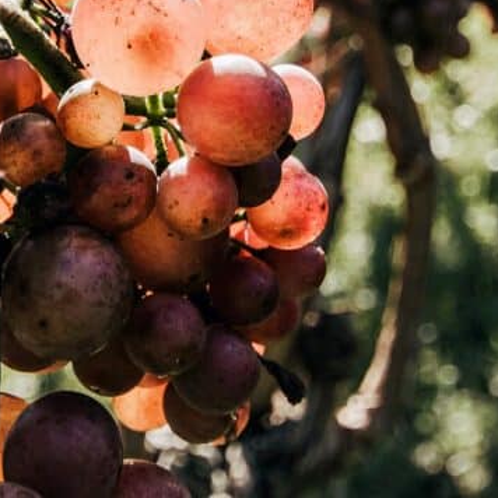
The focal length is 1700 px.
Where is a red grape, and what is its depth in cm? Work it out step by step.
Location: (63, 287)
Edges: (41, 356), (90, 230)
Size in pixels = √((90 − 41)² + (356 − 230)²) = 135 px
Physical size ≈ 1.7 cm
Depth = focal length × physical size / size in pixels = 1700 × 1.7 / 135 = 21.4 cm
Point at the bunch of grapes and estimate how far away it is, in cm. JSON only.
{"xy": [133, 174], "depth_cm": 22.7}
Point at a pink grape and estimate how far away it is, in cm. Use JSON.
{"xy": [137, 27], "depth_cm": 22.9}
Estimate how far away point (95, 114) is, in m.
0.225
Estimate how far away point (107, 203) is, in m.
0.224
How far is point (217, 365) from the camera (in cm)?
24.2
